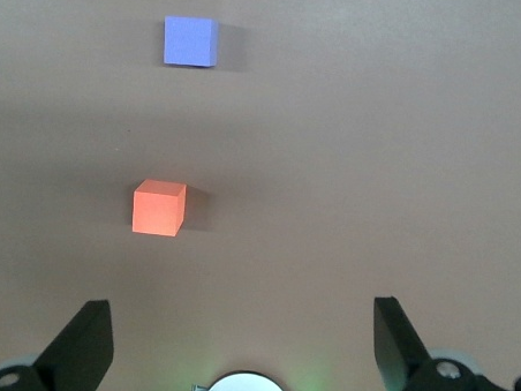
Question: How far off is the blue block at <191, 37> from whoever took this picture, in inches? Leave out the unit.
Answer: 23

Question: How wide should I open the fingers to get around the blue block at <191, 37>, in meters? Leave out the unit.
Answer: 0.07

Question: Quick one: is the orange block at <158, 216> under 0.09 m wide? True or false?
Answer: true

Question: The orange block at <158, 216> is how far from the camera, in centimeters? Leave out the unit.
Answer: 63

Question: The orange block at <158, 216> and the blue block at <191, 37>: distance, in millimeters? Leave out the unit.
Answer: 252

